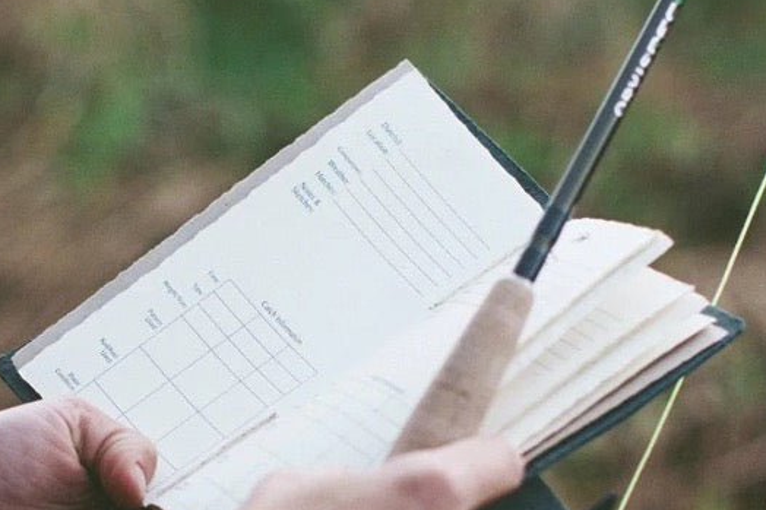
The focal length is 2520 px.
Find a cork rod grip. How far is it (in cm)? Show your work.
Position in the image: (471, 370)
Edges: (420, 450), (525, 281)
Span in the image = √((525 - 420)² + (450 - 281)²) = 199 px
True span ≈ 6.2 cm
Distance = focal length × true span / span in the image = 2520 × 6.2 / 199 = 78.5 cm
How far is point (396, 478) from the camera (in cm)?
74.0
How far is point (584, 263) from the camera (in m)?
0.852
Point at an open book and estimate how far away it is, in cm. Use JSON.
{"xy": [361, 309], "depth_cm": 89.4}
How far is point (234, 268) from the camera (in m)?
0.910
